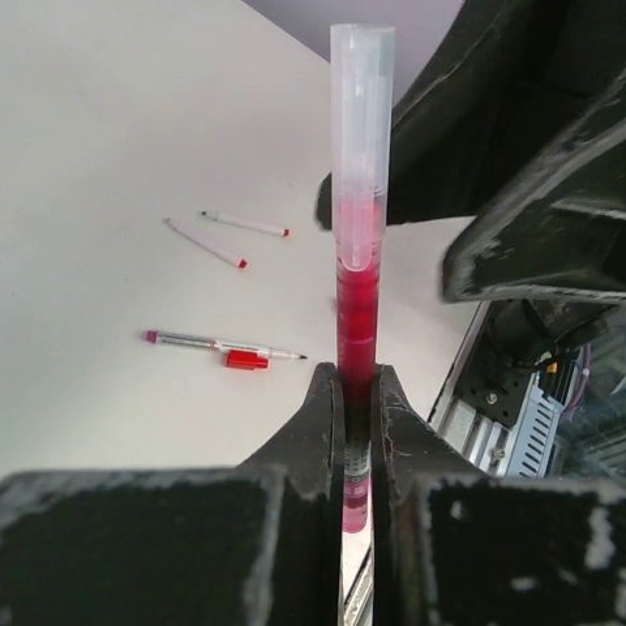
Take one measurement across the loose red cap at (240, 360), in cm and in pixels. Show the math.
Physical span: about 3.6 cm
Endpoints: (224, 360), (268, 360)
Apparent span = 268 - 224 = 44 px
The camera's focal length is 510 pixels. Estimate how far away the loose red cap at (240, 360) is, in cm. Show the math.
Depth = focal length * physical span / apparent span = 510 * 3.6 / 44 = 41.7 cm
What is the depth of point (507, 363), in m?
0.54
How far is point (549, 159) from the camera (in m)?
0.12
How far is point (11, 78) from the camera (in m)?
0.49
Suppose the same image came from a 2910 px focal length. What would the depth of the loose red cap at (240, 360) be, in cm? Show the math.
Depth = focal length * physical span / apparent span = 2910 * 3.6 / 44 = 238.1 cm
